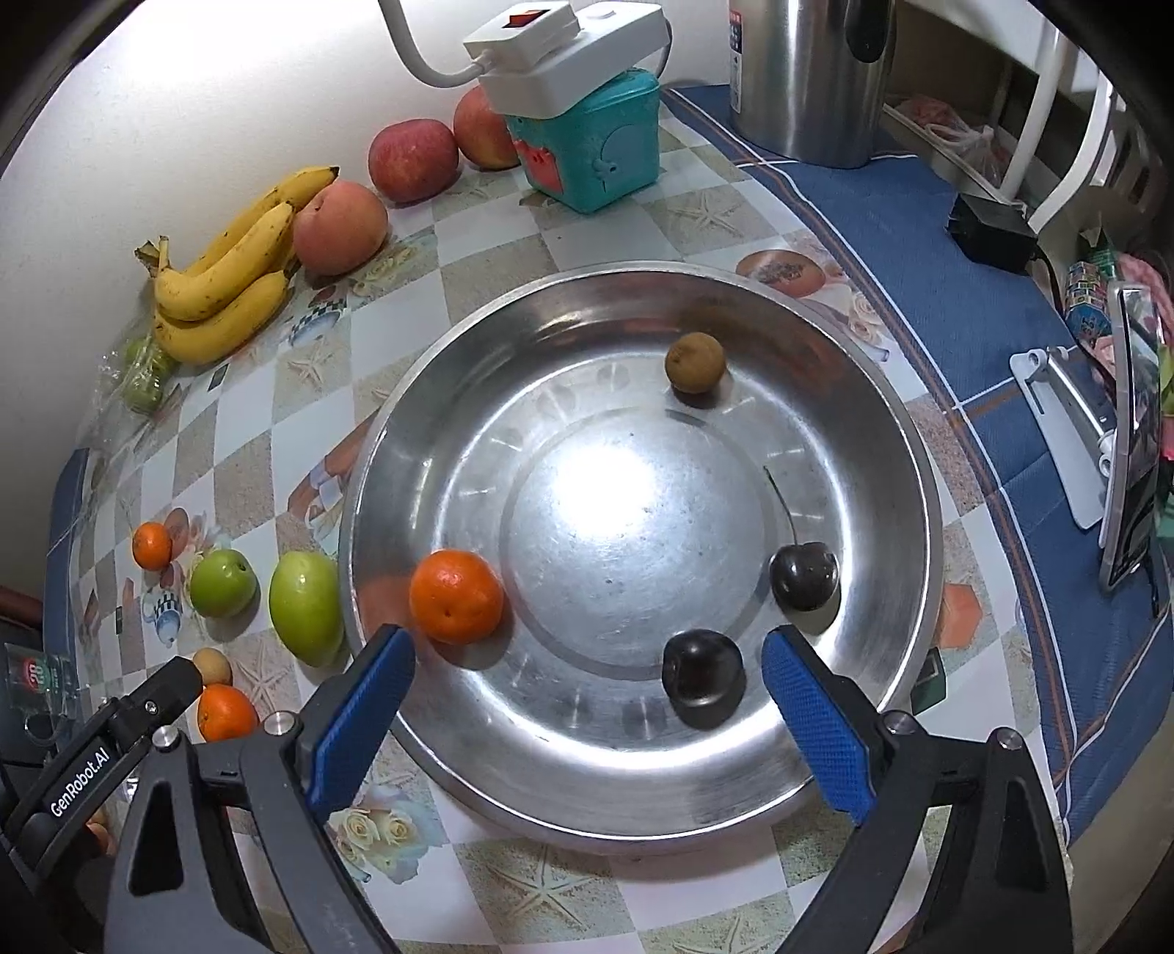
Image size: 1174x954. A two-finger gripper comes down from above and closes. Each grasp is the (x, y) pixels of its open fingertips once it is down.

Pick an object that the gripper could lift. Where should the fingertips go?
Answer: [[456, 670], [484, 532]]

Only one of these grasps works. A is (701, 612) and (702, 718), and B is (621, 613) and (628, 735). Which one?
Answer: A

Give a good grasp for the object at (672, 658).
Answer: [[657, 720], [738, 611]]

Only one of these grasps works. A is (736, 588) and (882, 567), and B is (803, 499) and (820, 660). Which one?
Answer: B

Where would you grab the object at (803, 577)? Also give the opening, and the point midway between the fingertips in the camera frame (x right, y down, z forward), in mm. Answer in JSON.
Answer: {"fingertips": [[776, 523], [818, 635]], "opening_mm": 48, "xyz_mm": [84, 29, 161]}

